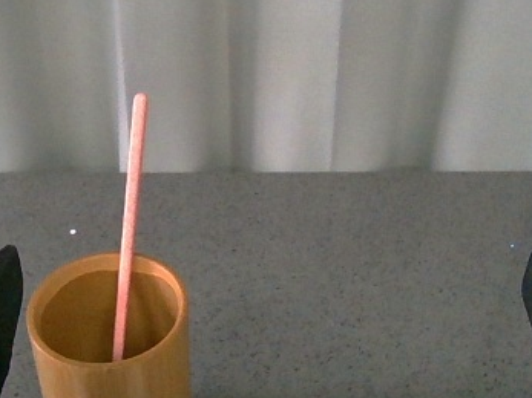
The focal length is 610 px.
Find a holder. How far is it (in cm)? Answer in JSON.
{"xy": [109, 371], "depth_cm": 27.1}
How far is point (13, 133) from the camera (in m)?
0.636
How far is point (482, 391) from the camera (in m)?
0.408
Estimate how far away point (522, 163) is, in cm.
63.6
